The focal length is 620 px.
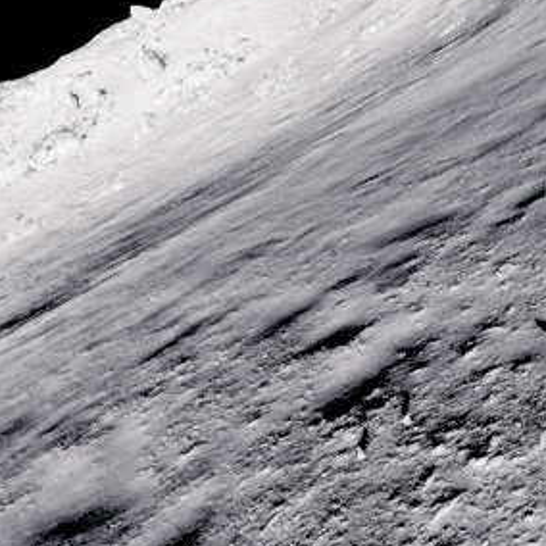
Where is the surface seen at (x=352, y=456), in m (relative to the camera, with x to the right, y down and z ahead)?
(0.49, 1.06, 3.65)

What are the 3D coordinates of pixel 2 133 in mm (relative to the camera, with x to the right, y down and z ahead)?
(-27128, -14642, 67475)

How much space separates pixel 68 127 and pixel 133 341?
180ft

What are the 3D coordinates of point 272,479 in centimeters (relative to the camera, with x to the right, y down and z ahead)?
(3, 126, 394)

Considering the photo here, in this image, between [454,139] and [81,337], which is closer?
[454,139]

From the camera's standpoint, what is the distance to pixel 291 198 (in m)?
13.1

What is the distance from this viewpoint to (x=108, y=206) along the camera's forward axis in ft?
138

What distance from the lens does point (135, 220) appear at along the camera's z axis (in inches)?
1243

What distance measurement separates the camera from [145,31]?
66862mm

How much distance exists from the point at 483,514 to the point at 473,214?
394cm

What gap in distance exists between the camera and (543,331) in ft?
11.9

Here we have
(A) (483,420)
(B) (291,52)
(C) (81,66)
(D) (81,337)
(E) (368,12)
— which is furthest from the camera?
(C) (81,66)

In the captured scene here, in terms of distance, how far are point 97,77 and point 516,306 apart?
68.3 metres

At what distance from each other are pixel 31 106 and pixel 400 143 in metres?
65.2

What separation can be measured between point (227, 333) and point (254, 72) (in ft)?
146

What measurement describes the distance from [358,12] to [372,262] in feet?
144

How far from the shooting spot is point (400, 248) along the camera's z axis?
20.8 feet

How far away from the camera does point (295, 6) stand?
53969 mm

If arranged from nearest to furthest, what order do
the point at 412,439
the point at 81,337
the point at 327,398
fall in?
1. the point at 412,439
2. the point at 327,398
3. the point at 81,337

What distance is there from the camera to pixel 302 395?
4.73 m

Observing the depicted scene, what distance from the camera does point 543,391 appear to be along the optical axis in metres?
3.14

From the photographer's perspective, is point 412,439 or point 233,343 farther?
point 233,343

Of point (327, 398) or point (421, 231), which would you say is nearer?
point (327, 398)
